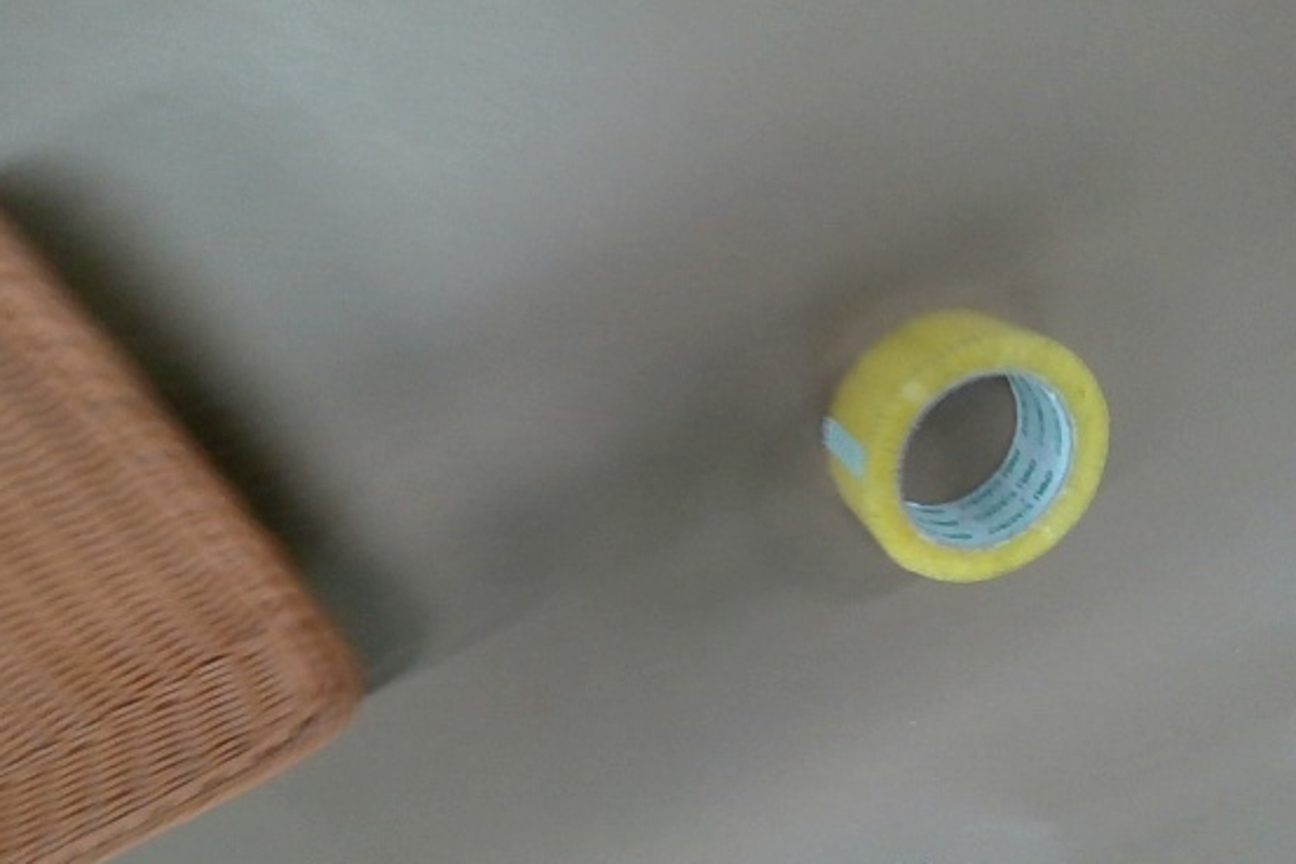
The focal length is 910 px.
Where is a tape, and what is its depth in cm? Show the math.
Location: (978, 535)
Endpoints: (874, 347), (1061, 534)
Apparent span = sqrt((1061 - 874)**2 + (534 - 347)**2) = 264 px
Physical span ~ 12.2 cm
Depth = focal length * physical span / apparent span = 910 * 12.2 / 264 = 42.1 cm
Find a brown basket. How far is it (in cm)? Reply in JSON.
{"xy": [134, 661], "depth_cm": 39.2}
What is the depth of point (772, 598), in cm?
43.8
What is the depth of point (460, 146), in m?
0.337
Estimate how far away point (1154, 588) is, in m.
0.475
